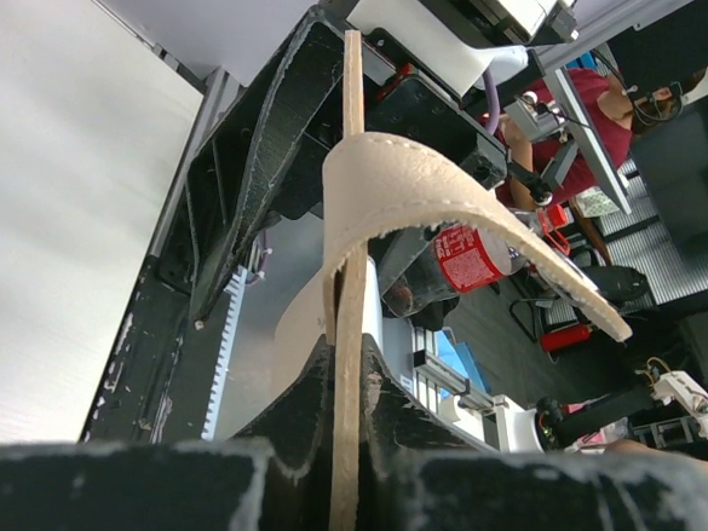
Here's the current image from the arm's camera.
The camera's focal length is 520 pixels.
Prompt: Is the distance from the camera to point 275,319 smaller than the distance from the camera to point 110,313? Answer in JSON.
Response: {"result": false}

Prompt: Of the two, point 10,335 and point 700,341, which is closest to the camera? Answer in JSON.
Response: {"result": "point 10,335"}

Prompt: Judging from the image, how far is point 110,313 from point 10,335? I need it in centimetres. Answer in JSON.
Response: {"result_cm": 9.4}

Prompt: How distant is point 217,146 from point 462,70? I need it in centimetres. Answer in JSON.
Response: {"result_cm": 11.0}

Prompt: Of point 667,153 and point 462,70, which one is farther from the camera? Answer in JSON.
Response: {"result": "point 667,153"}

